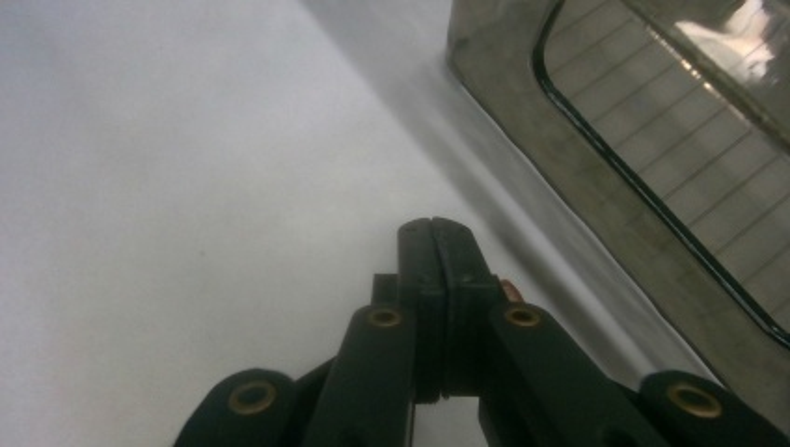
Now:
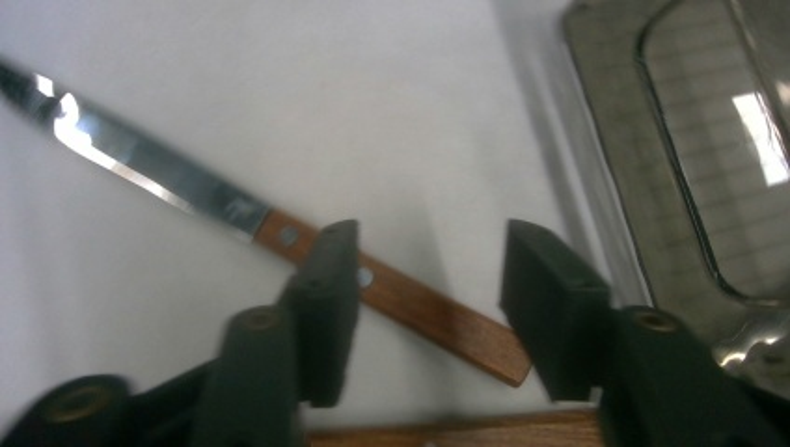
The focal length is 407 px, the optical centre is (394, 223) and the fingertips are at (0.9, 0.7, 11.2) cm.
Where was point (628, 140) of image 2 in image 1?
[578, 169]
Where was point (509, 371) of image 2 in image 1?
out of view
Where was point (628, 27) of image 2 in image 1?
[519, 48]
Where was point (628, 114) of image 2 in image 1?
[567, 144]
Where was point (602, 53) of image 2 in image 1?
[505, 82]
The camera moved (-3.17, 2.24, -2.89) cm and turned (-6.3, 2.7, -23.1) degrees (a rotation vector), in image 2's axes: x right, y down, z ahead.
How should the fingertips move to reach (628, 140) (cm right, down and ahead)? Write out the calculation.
In image 1: (578, 169)
Lens distortion: small
Without the rotation = (578, 169) rotated by (6.3, -2.7, 23.1) degrees = (573, 198)
Shift in y = 198 - 140 = 58 px
Pixels from centre = 198 - 223 = -25 px
Depth = (focal length · move down - pixels from centre · move ahead) / shift = (407 · 2.24 - (-25) · (-2.89)) / 58 = (911.68 - 72.25) / 58 = 839.43 / 58 = 14.5 cm
Right of the camera = (x - centre x) · depth / focal length = (628 - 394) · 14.5 / 407 = 8.3 cm
Down from the camera = (y - centre y) · depth / focal length = (140 - 223) · 14.5 / 407 = -3.0 cm
Offset = (right, down, depth) - fingertips = (8.3, -3.0, 14.5) - (0.9, 0.7, 11.2) = (7.4, -3.7, 3.3) cm
Between the fingers? no
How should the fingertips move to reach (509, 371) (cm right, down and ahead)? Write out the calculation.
In image 1: out of view, so can't triangulate
Depth ≈ 13.1 cm
Right of the camera = (x - centre x) · depth / focal length = (509 - 394) · 13.1 / 407 = 3.7 cm
Down from the camera = (y - centre y) · depth / focal length = (371 - 223) · 13.1 / 407 = 4.8 cm
Offset = (right, down, depth) - fingertips = (3.7, 4.8, 13.1) - (0.9, 0.7, 11.2) = (2.8, 4.1, 1.9) cm
Between the fingers? no
